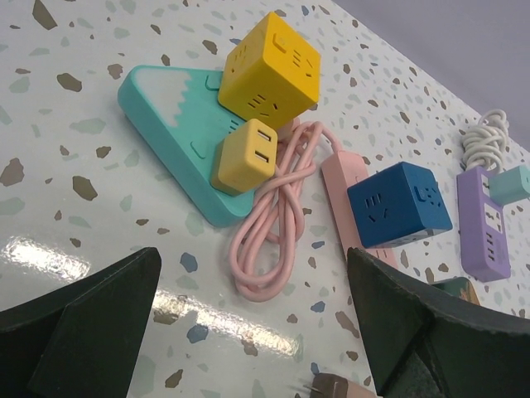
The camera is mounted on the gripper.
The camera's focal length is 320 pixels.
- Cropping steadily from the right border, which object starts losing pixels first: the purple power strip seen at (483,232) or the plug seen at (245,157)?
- the purple power strip
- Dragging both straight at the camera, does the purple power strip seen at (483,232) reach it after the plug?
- yes
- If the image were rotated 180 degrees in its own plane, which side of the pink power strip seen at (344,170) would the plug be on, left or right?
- right
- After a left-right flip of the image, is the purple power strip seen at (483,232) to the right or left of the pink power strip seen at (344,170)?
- left
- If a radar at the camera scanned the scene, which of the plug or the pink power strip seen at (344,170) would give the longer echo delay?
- the pink power strip
